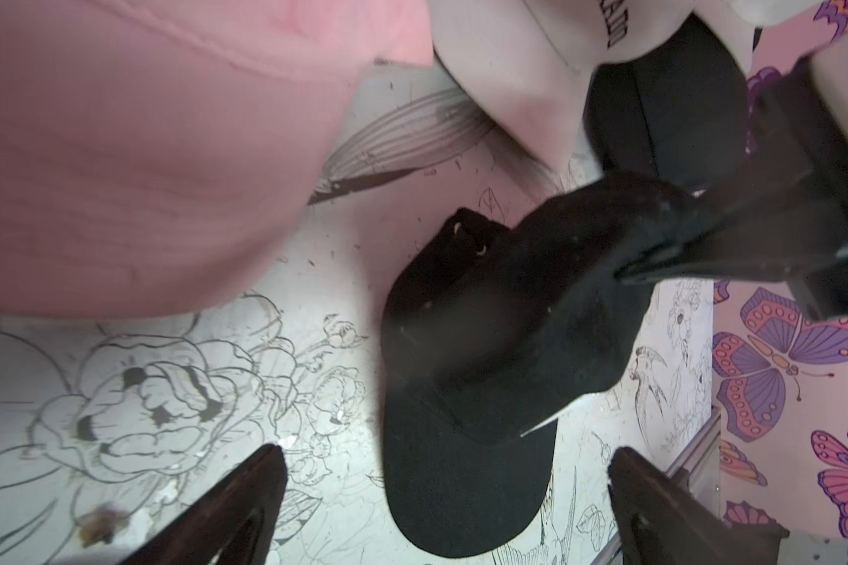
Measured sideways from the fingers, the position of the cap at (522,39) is 4.8 centimetres right.
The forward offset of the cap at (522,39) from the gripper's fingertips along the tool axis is 19.7 centimetres.
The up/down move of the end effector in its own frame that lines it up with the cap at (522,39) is 11.9 centimetres up.
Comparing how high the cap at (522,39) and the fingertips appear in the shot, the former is higher.
